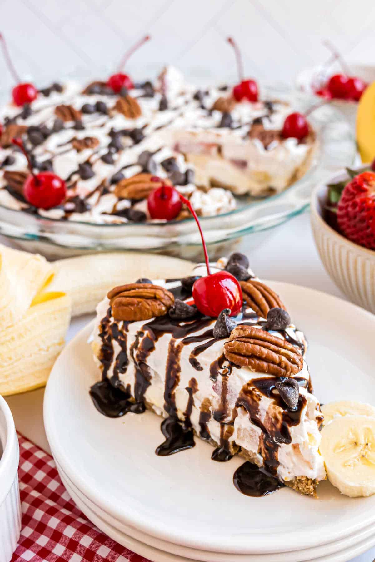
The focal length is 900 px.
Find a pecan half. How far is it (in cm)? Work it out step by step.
Pixel: (262, 352)
Edges: (226, 342), (302, 366)
Size in pixels = sqrt((302 - 226)**2 + (366 - 342)**2) = 80 px
Physical size ~ 2.7 cm
Depth = focal length * physical size / size in pixels = 900 * 2.7 / 80 = 30.4 cm
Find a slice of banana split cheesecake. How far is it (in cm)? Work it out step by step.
Pixel: (213, 372)
Edges: (113, 288), (324, 470)
Size in pixels = sqrt((324 - 113)**2 + (470 - 288)**2) = 279 px
Physical size ~ 9.9 cm
Depth = focal length * physical size / size in pixels = 900 * 9.9 / 279 = 31.9 cm
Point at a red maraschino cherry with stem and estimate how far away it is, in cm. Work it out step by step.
Pixel: (215, 284)
Edges: (180, 193), (230, 314)
Size in pixels = sqrt((230 - 180)**2 + (314 - 193)**2) = 131 px
Physical size ~ 4.7 cm
Depth = focal length * physical size / size in pixels = 900 * 4.7 / 131 = 32.3 cm
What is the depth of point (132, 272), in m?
0.390
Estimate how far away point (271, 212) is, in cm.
40.7
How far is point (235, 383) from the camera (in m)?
0.306
